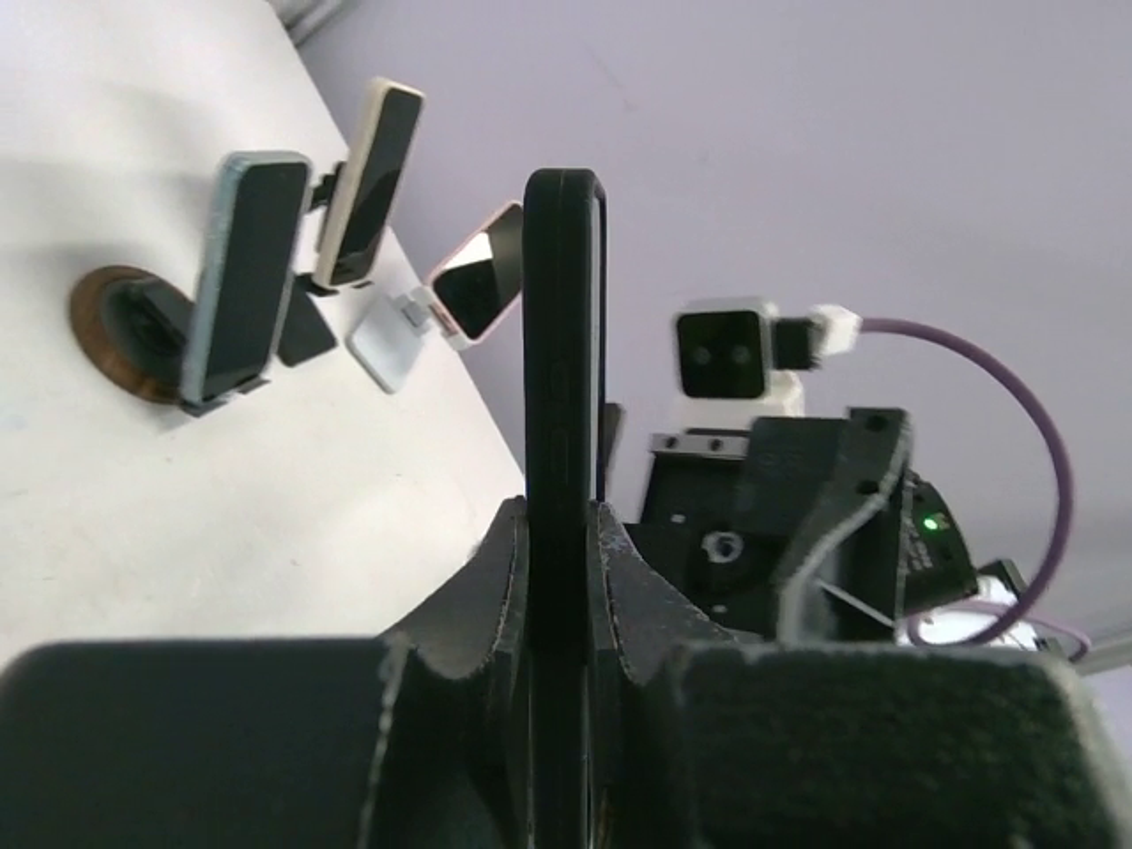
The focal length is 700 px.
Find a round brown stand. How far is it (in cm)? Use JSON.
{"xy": [128, 313], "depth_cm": 40.8}
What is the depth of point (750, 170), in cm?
72.8
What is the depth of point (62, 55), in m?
0.46
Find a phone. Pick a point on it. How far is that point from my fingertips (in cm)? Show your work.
Where the fingertips would meet: pixel (562, 515), depth ~ 14.9 cm
Phone: pixel (260, 193), depth ~ 36.8 cm
Ahead = object depth - fingertip depth = 36.8 - 14.9 = 21.9 cm
Right of the fingertips ~ -16.4 cm
Down from the fingertips ~ -14.6 cm
Total distance = sqrt(ahead**2 + right**2 + down**2) = sqrt(21.9**2 + (-16.4)**2 + (-14.6)**2) = 31.0 cm
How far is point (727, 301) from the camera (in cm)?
31.5
